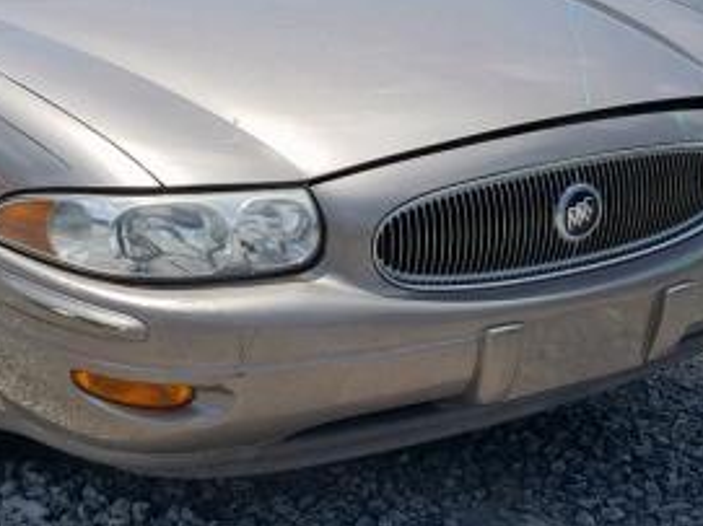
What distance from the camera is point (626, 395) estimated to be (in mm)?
4581

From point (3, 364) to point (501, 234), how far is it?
993 millimetres

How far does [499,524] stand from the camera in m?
3.87

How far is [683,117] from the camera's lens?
380cm

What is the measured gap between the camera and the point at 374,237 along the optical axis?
3308 mm

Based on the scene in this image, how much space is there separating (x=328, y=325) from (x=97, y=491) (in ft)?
3.08

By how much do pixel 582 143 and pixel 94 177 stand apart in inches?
38.0

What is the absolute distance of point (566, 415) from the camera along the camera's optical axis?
441 cm

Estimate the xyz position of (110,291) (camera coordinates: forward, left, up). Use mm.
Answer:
(3244, 435, -52)

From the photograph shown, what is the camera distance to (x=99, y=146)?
330cm

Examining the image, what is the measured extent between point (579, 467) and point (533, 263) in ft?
2.53

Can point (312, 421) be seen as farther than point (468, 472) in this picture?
No

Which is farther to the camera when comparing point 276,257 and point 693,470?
point 693,470

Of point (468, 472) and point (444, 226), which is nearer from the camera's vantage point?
point (444, 226)

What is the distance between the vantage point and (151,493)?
393 centimetres

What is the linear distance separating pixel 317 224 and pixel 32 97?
64 centimetres

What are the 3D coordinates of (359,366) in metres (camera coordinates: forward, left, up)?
(3.30, -0.01, -0.19)

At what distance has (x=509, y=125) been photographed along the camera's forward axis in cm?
349

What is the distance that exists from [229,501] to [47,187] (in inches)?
37.0

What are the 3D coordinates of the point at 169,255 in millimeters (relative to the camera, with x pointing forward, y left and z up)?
(3247, 327, 14)

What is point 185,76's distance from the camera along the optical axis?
3538 millimetres
